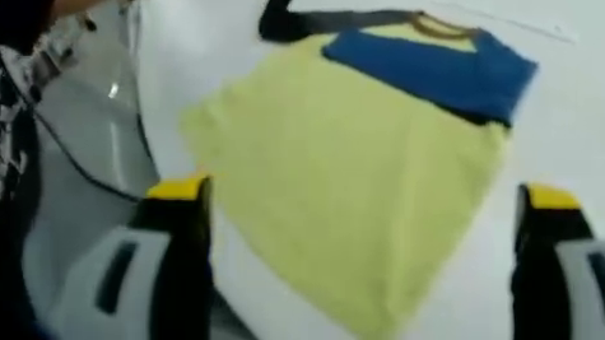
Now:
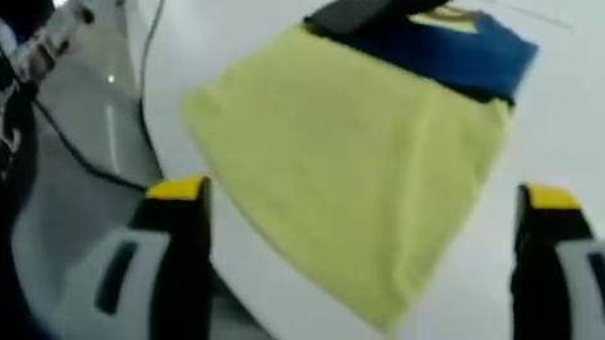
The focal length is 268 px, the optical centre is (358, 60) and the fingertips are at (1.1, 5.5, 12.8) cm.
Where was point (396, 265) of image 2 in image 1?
[389, 285]
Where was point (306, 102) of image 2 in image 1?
[302, 122]
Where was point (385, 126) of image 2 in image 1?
[379, 147]
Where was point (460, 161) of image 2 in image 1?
[454, 183]
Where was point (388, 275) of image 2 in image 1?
[381, 294]
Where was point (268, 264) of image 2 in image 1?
[263, 280]
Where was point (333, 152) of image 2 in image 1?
[327, 173]
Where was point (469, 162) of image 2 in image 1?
[463, 185]
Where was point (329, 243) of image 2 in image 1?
[322, 263]
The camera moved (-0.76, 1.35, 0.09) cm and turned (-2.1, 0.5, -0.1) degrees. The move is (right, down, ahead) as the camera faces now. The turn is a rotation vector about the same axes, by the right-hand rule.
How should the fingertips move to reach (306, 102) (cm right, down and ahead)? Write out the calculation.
Match in image 1: (302, 122)
Lens distortion: too large to triangulate
Estimated depth ≈ 30.7 cm
Right of the camera ≈ -6.1 cm
Down from the camera ≈ 4.9 cm
Offset = (right, down, depth) - fingertips = (-6.1, 4.9, 30.7) - (1.1, 5.5, 12.8) = (-7.2, -0.6, 17.9) cm
Would the fingertips close on that exact spot? no
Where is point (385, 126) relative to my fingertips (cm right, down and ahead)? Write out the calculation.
Match in image 1: (379, 147)
Lens distortion: too large to triangulate
Estimated depth ≈ 26.6 cm
Right of the camera ≈ 2.7 cm
Down from the camera ≈ 6.7 cm
Offset = (right, down, depth) - fingertips = (2.7, 6.7, 26.6) - (1.1, 5.5, 12.8) = (1.6, 1.2, 13.8) cm
Would the fingertips close on that exact spot? no
